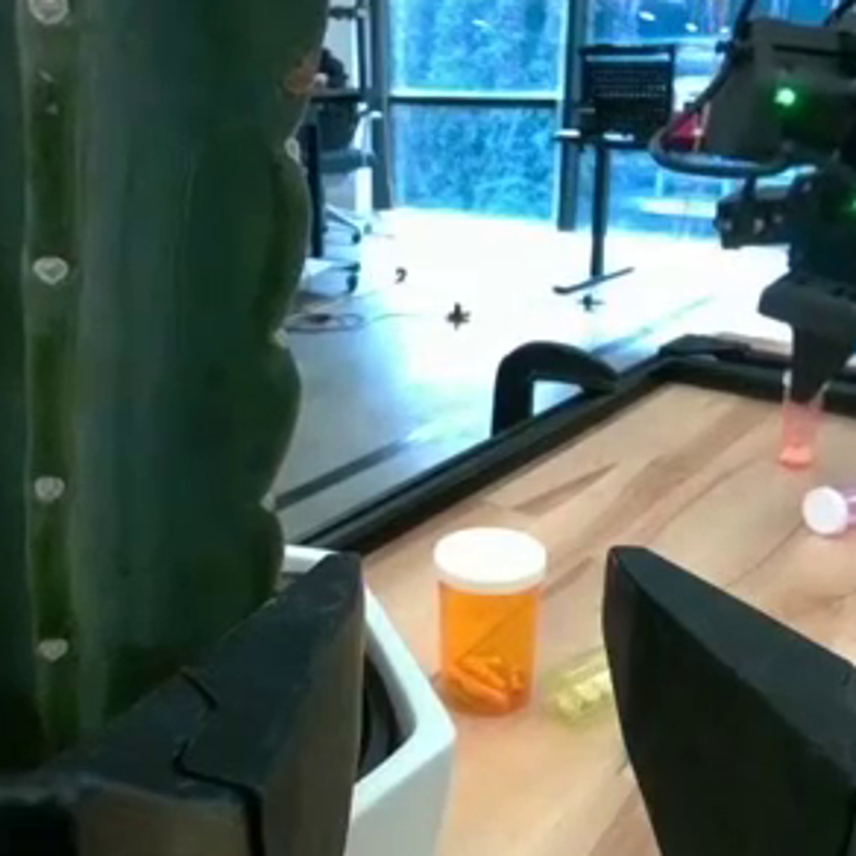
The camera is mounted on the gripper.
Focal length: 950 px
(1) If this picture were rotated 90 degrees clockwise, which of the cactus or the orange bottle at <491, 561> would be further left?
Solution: the orange bottle
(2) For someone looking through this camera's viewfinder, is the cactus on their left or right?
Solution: left
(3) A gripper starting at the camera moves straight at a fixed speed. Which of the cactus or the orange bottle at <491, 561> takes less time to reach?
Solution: the cactus
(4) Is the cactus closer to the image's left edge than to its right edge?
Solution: yes
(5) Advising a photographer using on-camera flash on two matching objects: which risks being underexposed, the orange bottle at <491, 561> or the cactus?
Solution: the orange bottle
